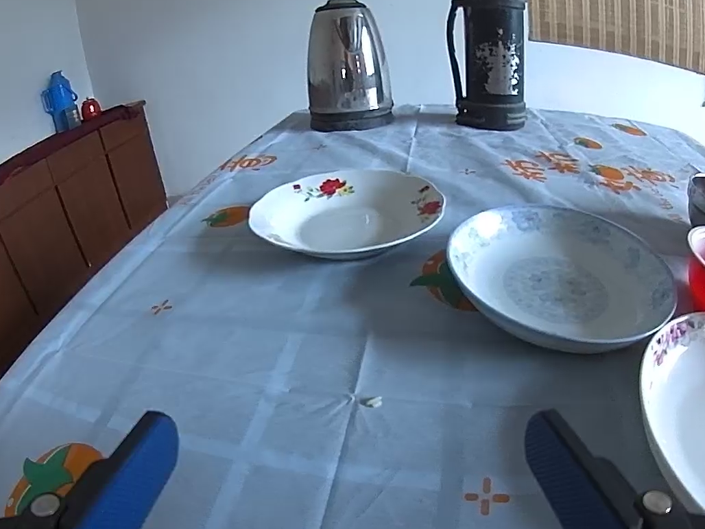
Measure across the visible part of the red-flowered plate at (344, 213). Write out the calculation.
Actual span: about 17.3 cm
Opposite edges: (249, 214), (441, 214)
Span in pixels = 441 - 249 = 192 px
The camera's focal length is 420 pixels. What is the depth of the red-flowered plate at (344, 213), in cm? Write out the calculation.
Distance from the camera = focal length * actual span / span in pixels = 420 * 17.3 / 192 = 37.8 cm
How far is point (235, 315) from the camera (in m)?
0.304
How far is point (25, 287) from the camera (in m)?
1.521
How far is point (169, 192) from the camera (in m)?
2.530
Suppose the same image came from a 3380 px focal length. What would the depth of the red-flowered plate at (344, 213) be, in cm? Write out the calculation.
Distance from the camera = focal length * actual span / span in pixels = 3380 * 17.3 / 192 = 304.6 cm
